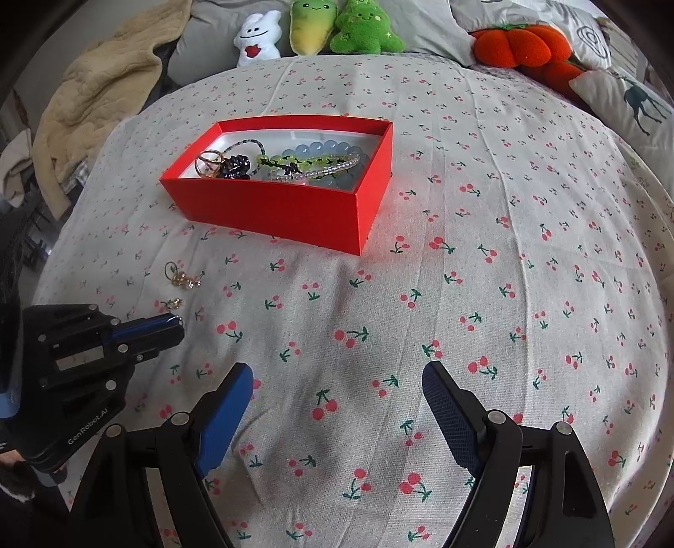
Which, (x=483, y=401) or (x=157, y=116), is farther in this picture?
(x=157, y=116)

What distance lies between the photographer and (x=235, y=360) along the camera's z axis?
14.7 cm

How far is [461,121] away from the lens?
0.816ft

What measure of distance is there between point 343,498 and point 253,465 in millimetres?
51

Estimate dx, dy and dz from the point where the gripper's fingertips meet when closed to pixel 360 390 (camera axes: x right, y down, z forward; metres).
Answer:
(0.011, 0.014, 0.003)

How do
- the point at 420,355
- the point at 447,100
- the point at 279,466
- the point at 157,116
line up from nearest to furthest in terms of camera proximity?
the point at 279,466 < the point at 420,355 < the point at 447,100 < the point at 157,116

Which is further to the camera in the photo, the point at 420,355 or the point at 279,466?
the point at 420,355

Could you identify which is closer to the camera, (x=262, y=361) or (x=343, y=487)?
(x=343, y=487)

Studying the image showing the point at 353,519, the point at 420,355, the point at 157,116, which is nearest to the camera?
the point at 353,519

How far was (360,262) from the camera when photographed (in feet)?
0.554

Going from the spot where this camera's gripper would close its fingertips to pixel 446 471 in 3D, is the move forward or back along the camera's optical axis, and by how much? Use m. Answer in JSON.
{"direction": "back", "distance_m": 0.025}

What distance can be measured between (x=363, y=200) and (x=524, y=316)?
0.126m

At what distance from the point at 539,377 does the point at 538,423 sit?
3.0 cm

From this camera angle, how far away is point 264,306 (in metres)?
0.162

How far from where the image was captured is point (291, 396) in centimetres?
13.4

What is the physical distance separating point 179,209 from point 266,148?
11.4 centimetres

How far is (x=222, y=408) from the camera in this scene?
79 mm

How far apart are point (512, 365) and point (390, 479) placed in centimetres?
9.4

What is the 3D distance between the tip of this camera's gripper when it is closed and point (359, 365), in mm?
13

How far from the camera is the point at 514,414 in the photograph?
113 mm

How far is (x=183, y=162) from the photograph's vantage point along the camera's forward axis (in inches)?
7.24

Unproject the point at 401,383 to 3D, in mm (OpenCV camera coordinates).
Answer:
(34, 47, 130)

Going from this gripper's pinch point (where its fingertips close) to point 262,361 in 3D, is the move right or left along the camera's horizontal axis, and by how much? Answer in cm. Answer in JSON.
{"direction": "left", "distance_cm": 4.6}

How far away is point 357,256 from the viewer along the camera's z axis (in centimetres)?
17.2

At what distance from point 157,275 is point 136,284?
0.026 m

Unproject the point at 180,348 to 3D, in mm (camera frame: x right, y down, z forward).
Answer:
(-111, 36, 156)

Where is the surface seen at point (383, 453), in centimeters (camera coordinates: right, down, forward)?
(2.3, 8.0, 11.3)
